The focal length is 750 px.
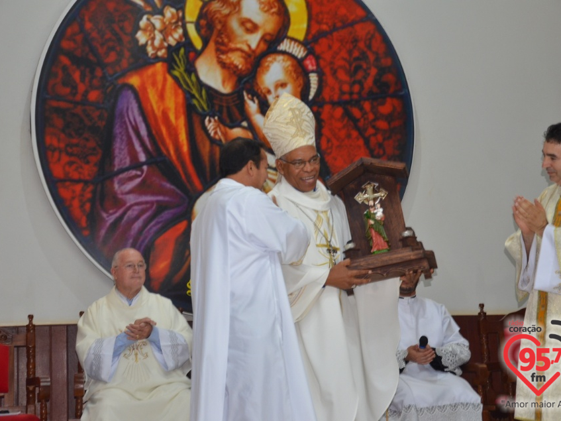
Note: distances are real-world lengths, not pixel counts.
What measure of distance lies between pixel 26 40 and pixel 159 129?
1369 mm

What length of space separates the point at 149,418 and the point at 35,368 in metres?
1.30

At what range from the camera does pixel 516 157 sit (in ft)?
24.7

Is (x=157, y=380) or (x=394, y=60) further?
(x=394, y=60)

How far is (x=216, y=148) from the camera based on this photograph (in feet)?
22.3

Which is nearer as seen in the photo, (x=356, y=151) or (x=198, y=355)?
(x=198, y=355)

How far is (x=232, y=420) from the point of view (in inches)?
163

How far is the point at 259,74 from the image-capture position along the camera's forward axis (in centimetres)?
695

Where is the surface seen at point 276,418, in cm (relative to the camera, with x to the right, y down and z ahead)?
(-2, 113, 405)

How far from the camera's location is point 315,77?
7.13 m

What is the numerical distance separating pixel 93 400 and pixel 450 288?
3.56 m

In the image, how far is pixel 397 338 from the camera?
495 cm

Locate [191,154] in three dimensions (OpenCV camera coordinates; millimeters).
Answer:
(-799, -501, 6745)

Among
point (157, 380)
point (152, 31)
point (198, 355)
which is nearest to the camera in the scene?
point (198, 355)

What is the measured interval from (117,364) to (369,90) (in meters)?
3.51

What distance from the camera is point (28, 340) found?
5979mm

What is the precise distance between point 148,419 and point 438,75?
4.35 m

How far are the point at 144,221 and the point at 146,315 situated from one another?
0.93m

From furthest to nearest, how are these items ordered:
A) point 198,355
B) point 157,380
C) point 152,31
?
point 152,31 > point 157,380 > point 198,355

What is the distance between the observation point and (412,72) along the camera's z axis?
7437 mm

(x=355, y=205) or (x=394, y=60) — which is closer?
(x=355, y=205)

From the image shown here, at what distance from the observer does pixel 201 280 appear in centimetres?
435

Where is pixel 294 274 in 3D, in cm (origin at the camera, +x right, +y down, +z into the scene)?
(9, 40, 466)
